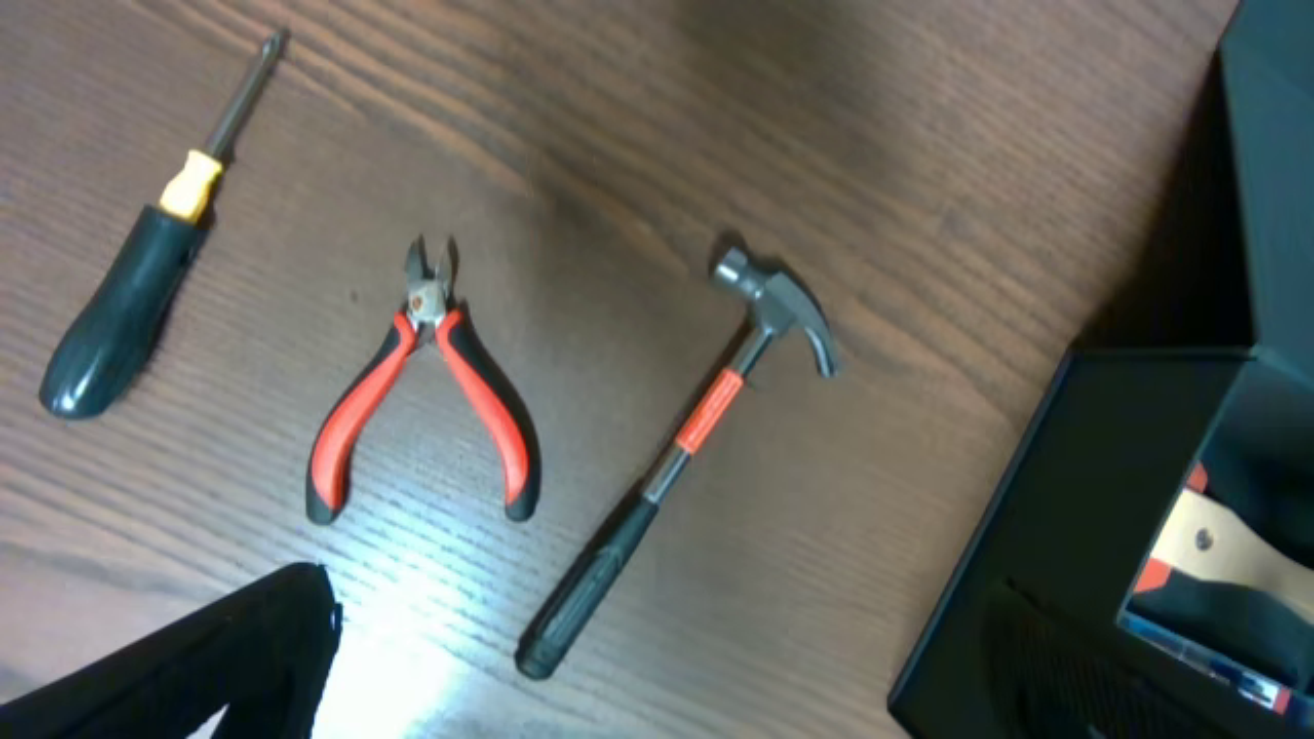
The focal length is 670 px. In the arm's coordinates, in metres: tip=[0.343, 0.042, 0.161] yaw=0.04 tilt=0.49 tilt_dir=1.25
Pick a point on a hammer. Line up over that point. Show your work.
Hammer: at (783, 306)
Going straight down, the gripper lands at: (576, 455)
Gap right in the image ≈ 0.080 m
Gap up in the image ≈ 0.060 m
Image right, in the arm's axes = (cos(yaw), sin(yaw)) = (cos(0.04), sin(0.04)) = (0.999, 0.040)
Image up, in the arm's axes = (-sin(yaw), cos(yaw)) = (-0.040, 0.999)
Move = gap right * image right + gap up * image up = 0.080 * (0.999, 0.040) + 0.060 * (-0.040, 0.999) = (0.078, 0.063) m
Target = tip + move = (0.343, 0.042) + (0.078, 0.063) = (0.421, 0.105) m
Length of the move = sqrt(0.078^2 + 0.063^2) = 0.100 m
Lined up before moving (within 0.02 m)? 0.100 >= 0.02, so no
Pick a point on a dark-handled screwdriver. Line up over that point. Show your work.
Dark-handled screwdriver: at (107, 345)
Going straight down, the gripper lands at: (576, 455)
Gap right in the image ≈ -0.157 m
Gap up in the image ≈ 0.040 m
Image right, in the arm's axes = (cos(yaw), sin(yaw)) = (cos(0.04), sin(0.04)) = (0.999, 0.040)
Image up, in the arm's axes = (-sin(yaw), cos(yaw)) = (-0.040, 0.999)
Move = gap right * image right + gap up * image up = -0.157 * (0.999, 0.040) + 0.040 * (-0.040, 0.999) = (-0.158, 0.034) m
Target = tip + move = (0.343, 0.042) + (-0.158, 0.034) = (0.185, 0.076) m
Length of the move = sqrt((-0.158)^2 + 0.034^2) = 0.162 m
Lined up before moving (within 0.02 m)? 0.162 >= 0.02, so no
